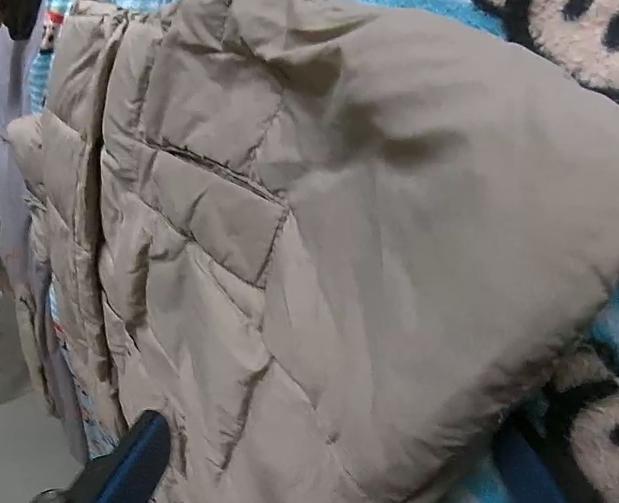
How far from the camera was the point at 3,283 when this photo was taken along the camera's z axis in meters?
1.579

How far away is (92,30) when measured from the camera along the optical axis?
0.828 ft

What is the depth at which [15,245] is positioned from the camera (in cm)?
123.1

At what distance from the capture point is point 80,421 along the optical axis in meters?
0.961

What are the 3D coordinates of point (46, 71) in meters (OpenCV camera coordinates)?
(-0.366, -0.261, 0.446)

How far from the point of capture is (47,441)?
5.964 ft

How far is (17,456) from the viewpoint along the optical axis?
64.94 inches

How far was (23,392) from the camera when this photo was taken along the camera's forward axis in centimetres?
193.5

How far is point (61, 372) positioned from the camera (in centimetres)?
88.8

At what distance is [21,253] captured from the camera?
0.981 m
